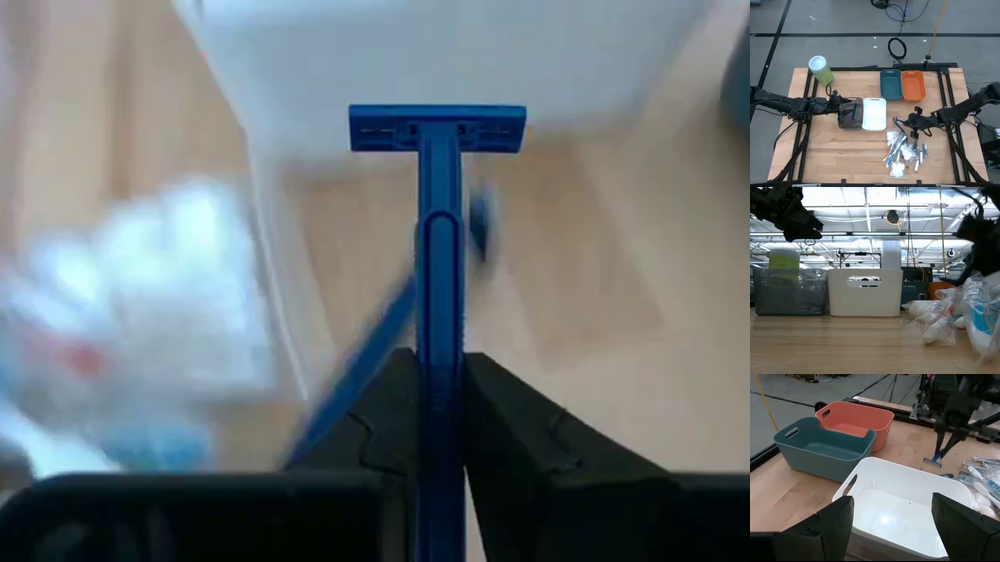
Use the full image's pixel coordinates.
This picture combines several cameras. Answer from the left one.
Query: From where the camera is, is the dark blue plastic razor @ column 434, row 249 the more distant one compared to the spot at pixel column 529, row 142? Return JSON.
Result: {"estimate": false}
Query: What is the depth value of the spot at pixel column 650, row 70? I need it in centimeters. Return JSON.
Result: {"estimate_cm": 21}
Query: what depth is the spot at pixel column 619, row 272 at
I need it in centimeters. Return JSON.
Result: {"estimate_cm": 19}
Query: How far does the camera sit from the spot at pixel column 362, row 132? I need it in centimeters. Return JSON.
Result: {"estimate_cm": 12}
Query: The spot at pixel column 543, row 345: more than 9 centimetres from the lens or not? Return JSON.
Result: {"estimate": true}
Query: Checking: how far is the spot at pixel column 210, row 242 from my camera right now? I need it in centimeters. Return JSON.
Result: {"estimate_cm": 19}
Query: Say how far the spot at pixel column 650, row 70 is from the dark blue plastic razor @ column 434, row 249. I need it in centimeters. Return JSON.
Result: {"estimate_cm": 17}
